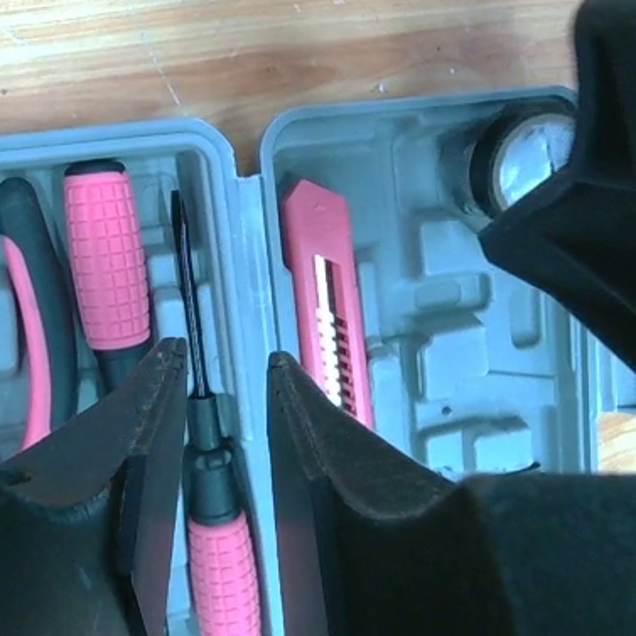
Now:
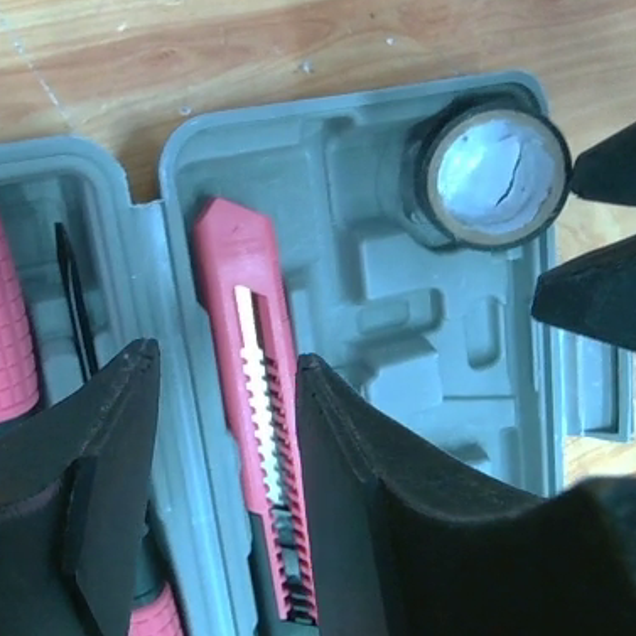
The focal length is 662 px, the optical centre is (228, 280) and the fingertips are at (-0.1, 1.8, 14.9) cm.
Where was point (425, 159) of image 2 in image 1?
[483, 160]
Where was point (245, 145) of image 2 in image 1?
[329, 136]
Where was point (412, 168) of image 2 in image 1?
[467, 166]
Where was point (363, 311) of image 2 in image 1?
[420, 288]
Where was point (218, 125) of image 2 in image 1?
[308, 117]
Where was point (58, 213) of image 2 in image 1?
[174, 183]
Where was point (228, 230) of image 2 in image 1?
[310, 208]
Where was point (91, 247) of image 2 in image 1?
[202, 210]
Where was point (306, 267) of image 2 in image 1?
[373, 245]
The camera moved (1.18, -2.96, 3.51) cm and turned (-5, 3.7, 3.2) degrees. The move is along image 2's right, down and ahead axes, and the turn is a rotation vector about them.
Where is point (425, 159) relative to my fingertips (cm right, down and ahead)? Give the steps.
In image 1: (483, 160)
Lens distortion: small
Corrected for the turn = (483, 160) rotated by (5, -3.7, -3.2) degrees = (431, 90)
Shift in y = 90 - 159 = -69 px
Pixels from centre = 90 - 280 = -190 px
Depth = (focal length * move down - pixels from centre * move ahead) / shift = (662 * (-2.96) - (-190) * 3.51) / (-69) = (-1959.52 - (-666.9)) / (-69) = -1292.62 / (-69) = 18.7 cm
Right of the camera = (x - centre x) * depth / focal length = (425 - 228) * 18.7 / 662 = 5.6 cm
Down from the camera = (y - centre y) * depth / focal length = (159 - 280) * 18.7 / 662 = -3.4 cm
Offset = (right, down, depth) - fingertips = (5.6, -3.4, 18.7) - (-0.1, 1.8, 14.9) = (5.7, -5.2, 3.8) cm
Between the fingers? no
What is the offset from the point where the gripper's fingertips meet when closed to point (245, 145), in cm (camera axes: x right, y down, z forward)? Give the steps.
In image 1: (329, 136)
Lens distortion: small
Corrected for the turn = (329, 136) rotated by (5, -3.7, -3.2) degrees = (278, 71)
Shift in y = 71 - 145 = -74 px
Pixels from centre = 71 - 280 = -209 px
Depth = (focal length * move down - pixels from centre * move ahead) / shift = (662 * (-2.96) - (-209) * 3.51) / (-74) = (-1959.52 - (-733.59)) / (-74) = -1225.93 / (-74) = 16.6 cm
Right of the camera = (x - centre x) * depth / focal length = (245 - 228) * 16.6 / 662 = 0.4 cm
Down from the camera = (y - centre y) * depth / focal length = (145 - 280) * 16.6 / 662 = -3.4 cm
Offset = (right, down, depth) - fingertips = (0.4, -3.4, 16.6) - (-0.1, 1.8, 14.9) = (0.5, -5.2, 1.7) cm
Between the fingers? no
